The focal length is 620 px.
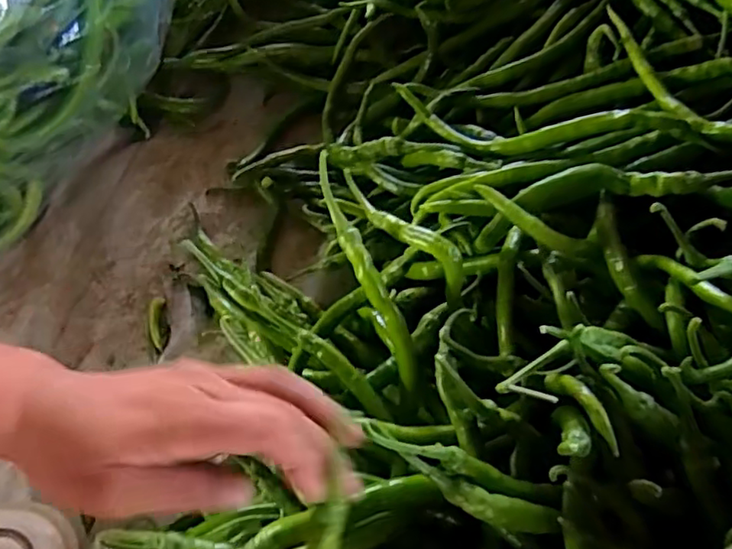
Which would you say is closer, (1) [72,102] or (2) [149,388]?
(2) [149,388]

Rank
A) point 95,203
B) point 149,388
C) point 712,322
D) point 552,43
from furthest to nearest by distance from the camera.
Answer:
point 95,203
point 552,43
point 712,322
point 149,388

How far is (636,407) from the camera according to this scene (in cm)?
31.2

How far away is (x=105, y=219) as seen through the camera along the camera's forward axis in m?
0.60

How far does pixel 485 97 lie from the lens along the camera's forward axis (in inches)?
21.30

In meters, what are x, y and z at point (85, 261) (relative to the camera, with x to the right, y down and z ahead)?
(-0.268, -0.013, 0.586)

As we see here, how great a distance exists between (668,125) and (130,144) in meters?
0.52

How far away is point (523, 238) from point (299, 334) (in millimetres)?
172

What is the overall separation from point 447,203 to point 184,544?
0.29m

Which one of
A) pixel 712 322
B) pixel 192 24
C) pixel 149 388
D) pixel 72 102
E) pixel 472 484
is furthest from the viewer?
pixel 192 24

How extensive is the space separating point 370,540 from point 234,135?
0.46 meters

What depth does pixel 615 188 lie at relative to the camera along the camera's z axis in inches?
16.50

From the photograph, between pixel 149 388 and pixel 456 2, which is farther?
pixel 456 2

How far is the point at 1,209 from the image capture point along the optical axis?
1.766 ft

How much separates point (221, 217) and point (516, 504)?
1.346ft

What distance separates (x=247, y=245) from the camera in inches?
24.43

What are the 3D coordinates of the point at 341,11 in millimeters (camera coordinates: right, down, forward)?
(-25, -276, 646)

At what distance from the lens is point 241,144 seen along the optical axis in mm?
653

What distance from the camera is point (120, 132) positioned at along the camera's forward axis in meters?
0.65

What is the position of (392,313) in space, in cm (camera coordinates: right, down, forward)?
(1.7, 2.6, 40.7)

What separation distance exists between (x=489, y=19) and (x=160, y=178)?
1.177 feet

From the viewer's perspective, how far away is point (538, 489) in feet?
1.21

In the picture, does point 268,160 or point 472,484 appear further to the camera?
point 268,160
